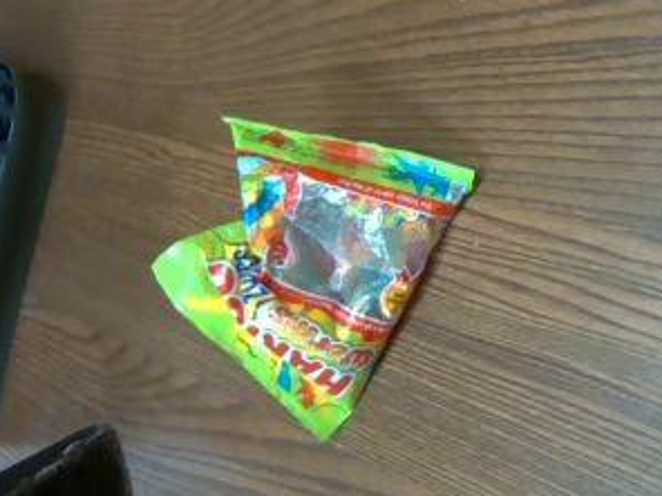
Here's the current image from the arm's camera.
### Tell me how far into the scene the spot at pixel [54, 106] sits, measured from the camera.
703 mm

### Which of these two is further from the camera: the spot at pixel [54, 403], the spot at pixel [517, 372]?
the spot at pixel [54, 403]

### How far is the spot at pixel [517, 372] away from the spot at pixel [388, 331]?
78 mm

### Check whether the spot at pixel [218, 412] lies at a greater depth than the spot at pixel [468, 291]. Write 1 for yes and 0 for no.
1

### How far does the camera sit from the spot at pixel [410, 372]?
420 mm

### Give me the depth of the spot at pixel [388, 331].
414 mm

